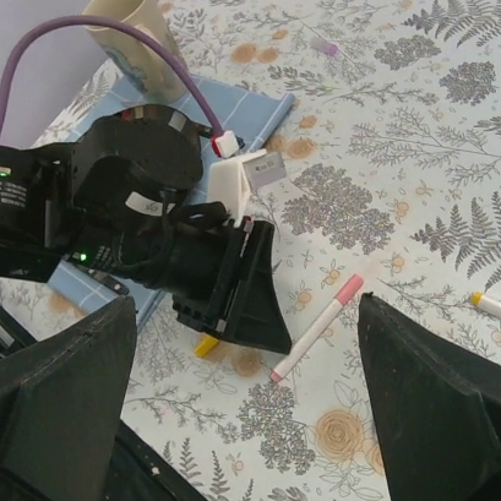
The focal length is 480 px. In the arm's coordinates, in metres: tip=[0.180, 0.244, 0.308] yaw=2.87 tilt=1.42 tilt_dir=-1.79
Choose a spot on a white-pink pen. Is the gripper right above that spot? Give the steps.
White-pink pen: at (353, 286)
Spot straight below the gripper: (378, 445)
Error right in the image ~ -0.004 m
Error up in the image ~ 0.138 m
Image right, in the arm's axes = (cos(yaw), sin(yaw)) = (cos(2.87), sin(2.87)) = (-0.963, 0.268)
Image up, in the arm's axes = (-sin(yaw), cos(yaw)) = (-0.268, -0.963)
Move = error right * image right + error up * image up = -0.004 * (-0.963, 0.268) + 0.138 * (-0.268, -0.963) = (-0.033, -0.134) m
Goal = tip + move = (0.180, 0.244) + (-0.033, -0.134) = (0.147, 0.110) m
Length of the move = sqrt((-0.033)**2 + (-0.134)**2) = 0.138 m
Lined up (within 0.02 m)? 0.138 >= 0.02, so no
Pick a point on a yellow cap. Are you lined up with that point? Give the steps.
Yellow cap: at (200, 349)
Spot straight below the gripper: (378, 445)
Error right in the image ~ -0.158 m
Error up in the image ~ 0.093 m
Image right, in the arm's axes = (cos(yaw), sin(yaw)) = (cos(2.87), sin(2.87)) = (-0.963, 0.268)
Image up, in the arm's axes = (-sin(yaw), cos(yaw)) = (-0.268, -0.963)
Move = error right * image right + error up * image up = -0.158 * (-0.963, 0.268) + 0.093 * (-0.268, -0.963) = (0.127, -0.132) m
Goal = tip + move = (0.180, 0.244) + (0.127, -0.132) = (0.307, 0.112) m
Length of the move = sqrt(0.127**2 + (-0.132)**2) = 0.183 m
Lined up (within 0.02 m)? 0.183 >= 0.02, so no
